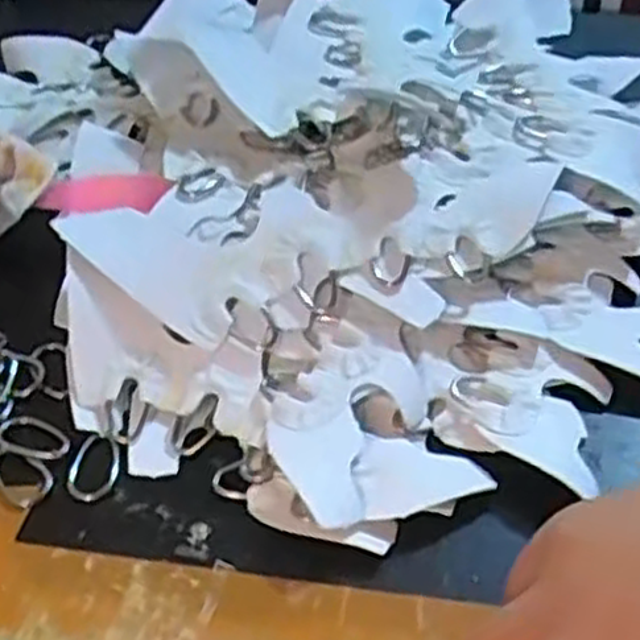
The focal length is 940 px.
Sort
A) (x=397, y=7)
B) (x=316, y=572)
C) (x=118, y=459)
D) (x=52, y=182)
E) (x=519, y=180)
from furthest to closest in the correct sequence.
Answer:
(x=397, y=7), (x=52, y=182), (x=519, y=180), (x=118, y=459), (x=316, y=572)

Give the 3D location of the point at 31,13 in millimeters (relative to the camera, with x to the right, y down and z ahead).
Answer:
(-203, -213, 677)

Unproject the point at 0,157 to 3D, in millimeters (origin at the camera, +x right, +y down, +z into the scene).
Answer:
(-159, -80, 476)

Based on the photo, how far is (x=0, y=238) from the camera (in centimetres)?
47.4

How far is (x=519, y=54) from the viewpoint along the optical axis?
52.0 cm

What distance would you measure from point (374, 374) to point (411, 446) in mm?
34

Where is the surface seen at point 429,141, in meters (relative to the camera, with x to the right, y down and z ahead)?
(0.051, -0.083, 0.448)

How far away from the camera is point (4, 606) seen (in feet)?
1.141

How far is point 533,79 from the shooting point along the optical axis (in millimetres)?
492

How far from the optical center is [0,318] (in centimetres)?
45.5

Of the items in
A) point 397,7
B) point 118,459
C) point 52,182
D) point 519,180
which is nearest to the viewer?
point 118,459

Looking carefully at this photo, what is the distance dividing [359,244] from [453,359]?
6.4 centimetres

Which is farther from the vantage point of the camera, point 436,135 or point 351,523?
point 436,135

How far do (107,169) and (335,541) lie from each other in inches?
9.20

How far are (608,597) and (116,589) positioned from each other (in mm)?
188

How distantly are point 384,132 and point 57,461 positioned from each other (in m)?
0.212

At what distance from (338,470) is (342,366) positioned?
0.163 feet

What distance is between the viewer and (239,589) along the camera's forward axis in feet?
1.147

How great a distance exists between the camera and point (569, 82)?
49.5 centimetres

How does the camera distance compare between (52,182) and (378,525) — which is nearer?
(378,525)

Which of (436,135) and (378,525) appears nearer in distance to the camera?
(378,525)

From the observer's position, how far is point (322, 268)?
409 millimetres

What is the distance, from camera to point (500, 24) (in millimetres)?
527
